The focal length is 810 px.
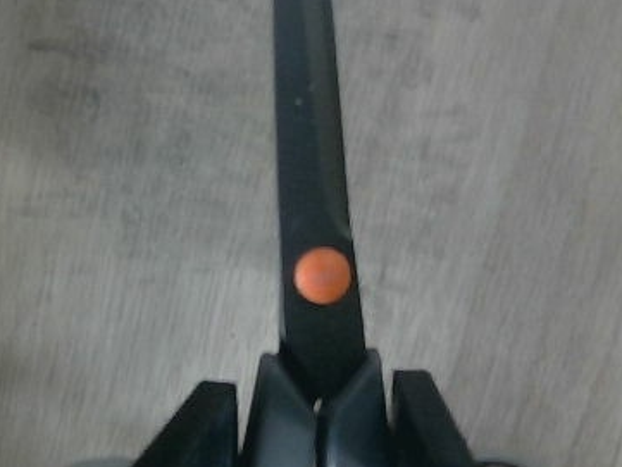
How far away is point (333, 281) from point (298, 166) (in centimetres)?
2.2

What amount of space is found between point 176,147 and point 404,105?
2.58 inches

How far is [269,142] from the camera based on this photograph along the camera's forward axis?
0.228m

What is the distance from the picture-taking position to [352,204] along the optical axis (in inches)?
9.12

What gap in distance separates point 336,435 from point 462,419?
0.340 ft

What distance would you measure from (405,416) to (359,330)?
20 mm

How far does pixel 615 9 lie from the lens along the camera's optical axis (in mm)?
233

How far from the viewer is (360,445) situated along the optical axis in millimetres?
149

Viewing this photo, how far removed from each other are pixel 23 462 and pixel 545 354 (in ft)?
0.511

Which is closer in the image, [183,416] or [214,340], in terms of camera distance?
[183,416]

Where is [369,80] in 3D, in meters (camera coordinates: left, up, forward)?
(-0.016, 0.043, 0.229)

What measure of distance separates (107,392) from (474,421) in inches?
4.25

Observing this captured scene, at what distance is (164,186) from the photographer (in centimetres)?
22.7

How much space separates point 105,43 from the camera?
222mm

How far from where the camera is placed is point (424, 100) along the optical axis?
23.1cm

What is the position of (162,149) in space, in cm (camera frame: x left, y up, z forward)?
(4.2, 2.4, 22.6)

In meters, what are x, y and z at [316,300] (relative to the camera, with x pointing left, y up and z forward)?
(-0.001, -0.013, 0.151)

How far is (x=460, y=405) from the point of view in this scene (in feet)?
0.792

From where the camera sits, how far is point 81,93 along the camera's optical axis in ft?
0.731

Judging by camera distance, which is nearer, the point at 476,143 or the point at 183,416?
the point at 183,416

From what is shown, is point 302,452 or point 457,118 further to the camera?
point 457,118
